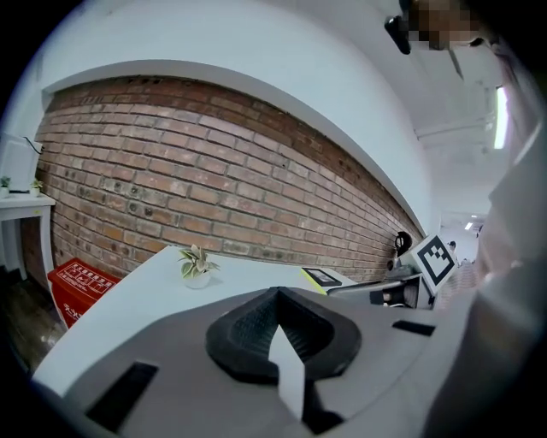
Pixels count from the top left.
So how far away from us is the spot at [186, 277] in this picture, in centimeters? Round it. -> ~21 centimeters
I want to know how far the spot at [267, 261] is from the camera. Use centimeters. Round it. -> ~55 centimeters
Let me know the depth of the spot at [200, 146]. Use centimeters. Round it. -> ~42 centimeters
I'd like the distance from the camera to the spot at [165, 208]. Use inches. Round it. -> ~15 inches
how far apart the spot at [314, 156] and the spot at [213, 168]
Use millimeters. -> ~480 millimeters
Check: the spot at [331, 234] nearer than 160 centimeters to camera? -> yes
